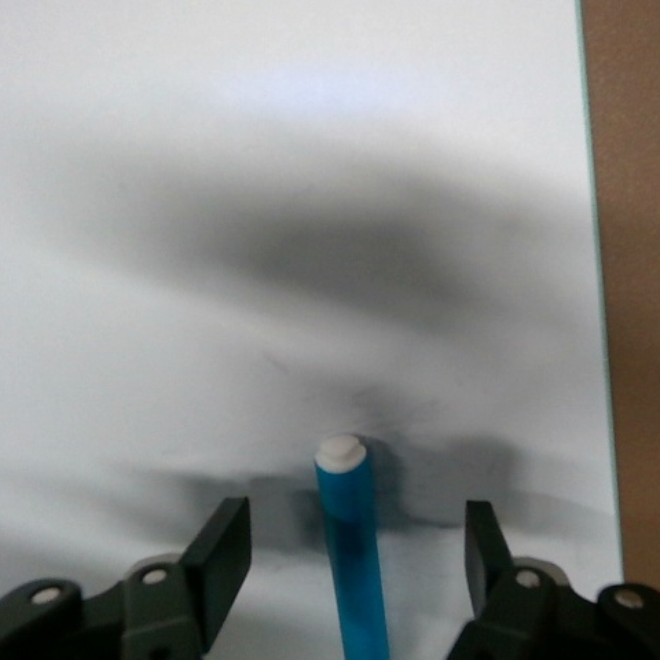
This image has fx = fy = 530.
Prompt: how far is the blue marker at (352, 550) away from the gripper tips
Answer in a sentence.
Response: From the end effector fingertips to the blue marker at (352, 550) it is 0.8 cm.

